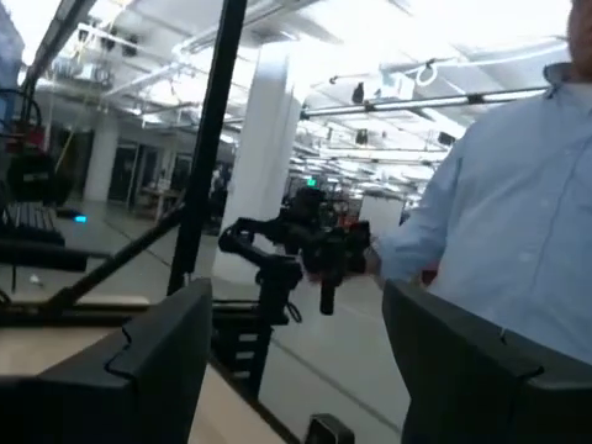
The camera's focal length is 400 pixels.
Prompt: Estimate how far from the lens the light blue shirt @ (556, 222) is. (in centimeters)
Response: Somewhere near 47.1 cm.

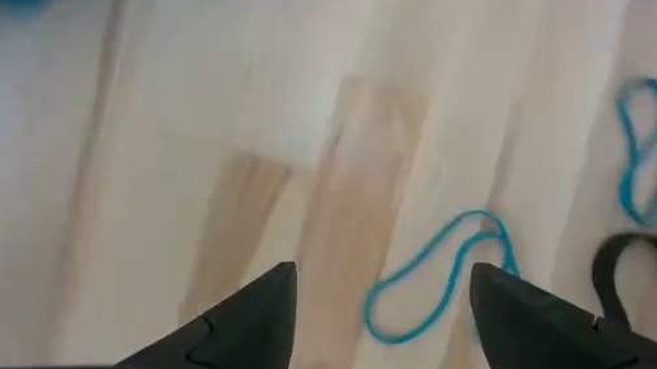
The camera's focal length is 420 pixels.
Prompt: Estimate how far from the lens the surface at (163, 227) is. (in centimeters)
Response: Somewhere near 19.8 cm.

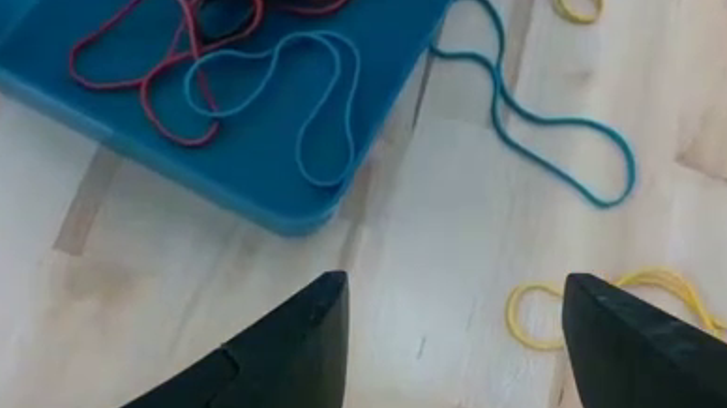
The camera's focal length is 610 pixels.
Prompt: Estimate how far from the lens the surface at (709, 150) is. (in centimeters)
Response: Somewhere near 30.1 cm.

